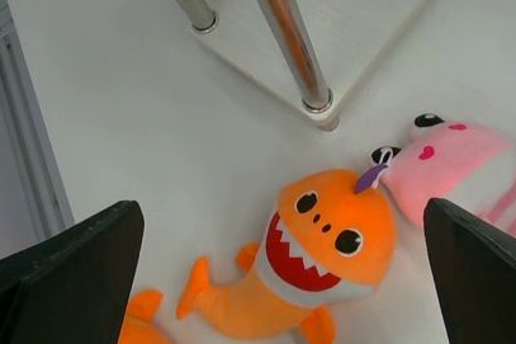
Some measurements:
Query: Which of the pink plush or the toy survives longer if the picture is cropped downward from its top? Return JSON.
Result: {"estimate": "the toy"}
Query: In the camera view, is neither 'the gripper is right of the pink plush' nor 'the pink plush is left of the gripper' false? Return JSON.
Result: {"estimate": "no"}
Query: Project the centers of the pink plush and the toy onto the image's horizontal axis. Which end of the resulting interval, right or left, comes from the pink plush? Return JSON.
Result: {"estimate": "right"}
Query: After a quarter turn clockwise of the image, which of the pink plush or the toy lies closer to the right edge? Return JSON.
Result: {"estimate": "the pink plush"}
